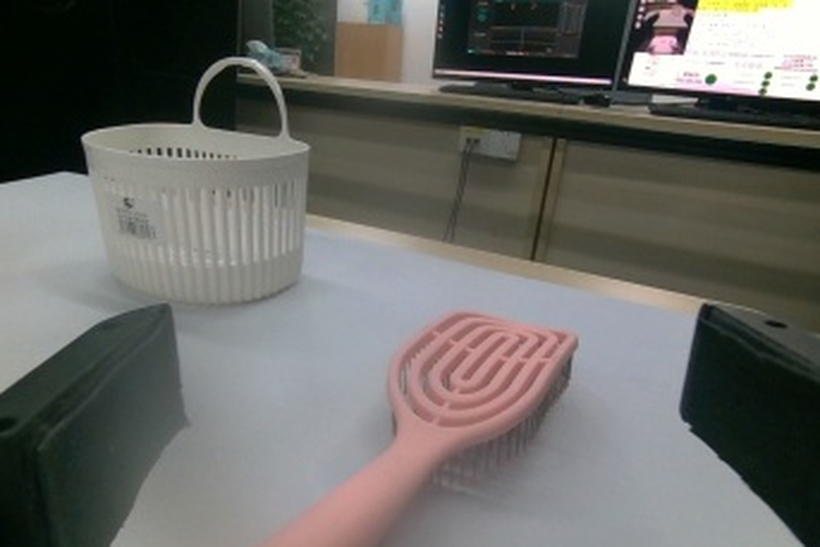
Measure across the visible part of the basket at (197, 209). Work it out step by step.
Physical size ≈ 14.1 cm
Edge pixels: (99, 211), (306, 164)
Size in pixels = sqrt((306 - 99)^2 + (211 - 164)^2) = 212 px
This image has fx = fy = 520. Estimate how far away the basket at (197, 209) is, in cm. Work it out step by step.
Distance from the camera = focal length * physical size / size in pixels = 520 * 14.1 / 212 = 34.6 cm
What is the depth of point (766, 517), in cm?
20.8
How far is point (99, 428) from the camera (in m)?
0.066
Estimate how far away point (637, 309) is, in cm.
38.4
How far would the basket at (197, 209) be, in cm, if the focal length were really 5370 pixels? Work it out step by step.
Distance from the camera = focal length * physical size / size in pixels = 5370 * 14.1 / 212 = 357.2 cm
